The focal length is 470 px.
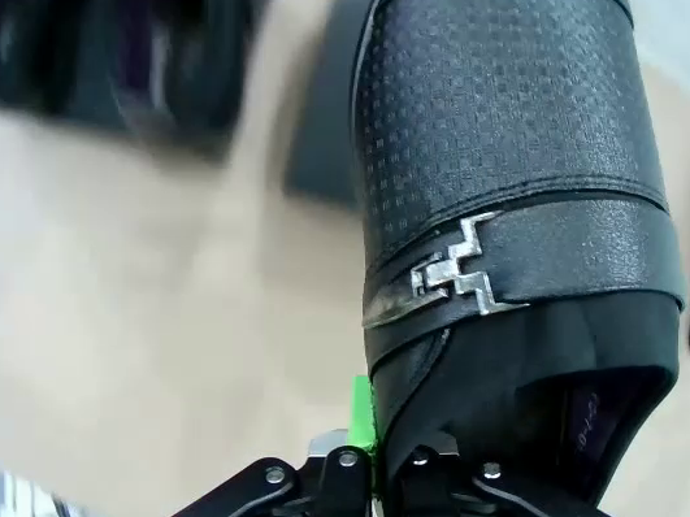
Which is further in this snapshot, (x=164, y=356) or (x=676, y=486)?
(x=676, y=486)

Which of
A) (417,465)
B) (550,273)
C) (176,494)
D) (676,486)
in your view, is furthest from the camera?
(676,486)

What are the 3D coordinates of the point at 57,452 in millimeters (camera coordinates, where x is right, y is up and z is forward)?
(-258, -169, 337)

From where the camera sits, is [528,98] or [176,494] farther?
[176,494]

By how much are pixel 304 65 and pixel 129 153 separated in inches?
6.55

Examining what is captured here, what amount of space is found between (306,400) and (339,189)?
174 mm

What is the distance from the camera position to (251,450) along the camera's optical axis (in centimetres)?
36.1

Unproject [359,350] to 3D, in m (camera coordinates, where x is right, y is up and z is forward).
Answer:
(0.011, -0.075, 0.378)

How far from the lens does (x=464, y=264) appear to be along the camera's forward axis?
89mm

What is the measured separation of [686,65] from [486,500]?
611 millimetres

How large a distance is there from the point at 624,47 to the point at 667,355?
7.4cm

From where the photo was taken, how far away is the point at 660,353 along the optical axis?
0.251ft

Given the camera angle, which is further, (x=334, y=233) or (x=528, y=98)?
(x=334, y=233)

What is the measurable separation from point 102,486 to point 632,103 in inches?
17.48

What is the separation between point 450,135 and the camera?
0.312 ft

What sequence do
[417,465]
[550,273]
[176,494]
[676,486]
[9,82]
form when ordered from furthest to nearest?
[676,486]
[176,494]
[9,82]
[417,465]
[550,273]

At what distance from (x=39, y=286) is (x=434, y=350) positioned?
1.248 ft

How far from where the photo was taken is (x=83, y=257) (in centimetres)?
35.3

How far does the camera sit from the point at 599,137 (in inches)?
3.36

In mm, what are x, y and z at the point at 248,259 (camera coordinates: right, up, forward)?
(-77, 0, 370)

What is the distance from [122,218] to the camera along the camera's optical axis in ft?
1.18

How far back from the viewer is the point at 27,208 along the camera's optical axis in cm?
34.7

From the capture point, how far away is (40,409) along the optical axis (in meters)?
0.34
